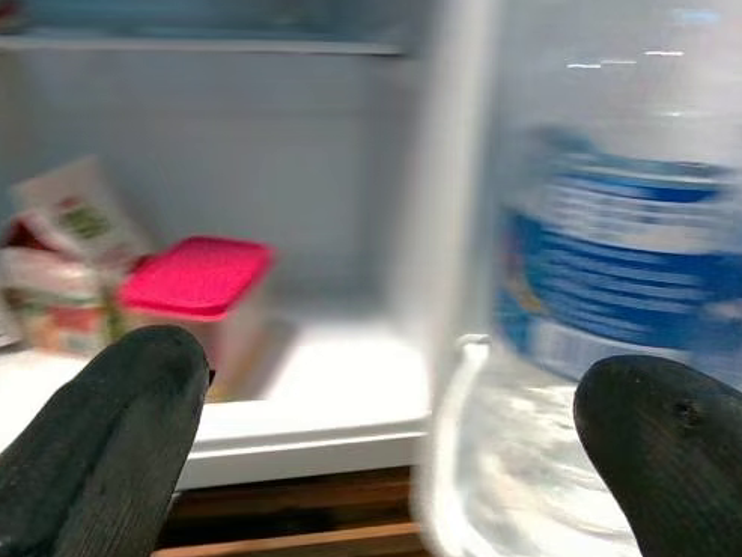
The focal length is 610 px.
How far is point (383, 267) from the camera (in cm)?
42.1
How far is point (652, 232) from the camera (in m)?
0.128
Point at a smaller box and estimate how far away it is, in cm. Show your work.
Pixel: (205, 285)
Endpoints: (153, 257), (262, 329)
Size in pixels = √((262 - 153)² + (329 - 257)²) = 131 px
Real size ≈ 7.9 cm
Distance from the camera = focal length × real size / size in pixels = 610 × 7.9 / 131 = 36.8 cm
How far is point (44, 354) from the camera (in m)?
0.378
